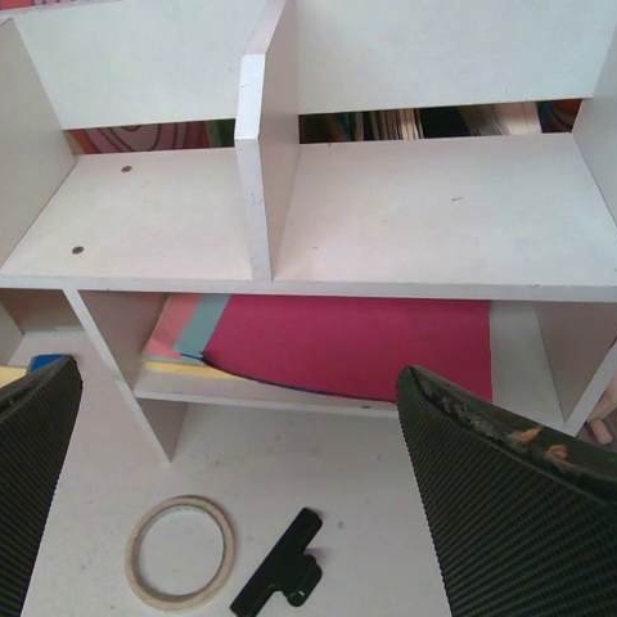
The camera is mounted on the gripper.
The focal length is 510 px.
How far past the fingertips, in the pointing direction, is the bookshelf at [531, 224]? 13.8 cm or so.
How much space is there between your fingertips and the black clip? Around 31.6 cm to the black clip.
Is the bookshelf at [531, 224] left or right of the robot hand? Looks like right.
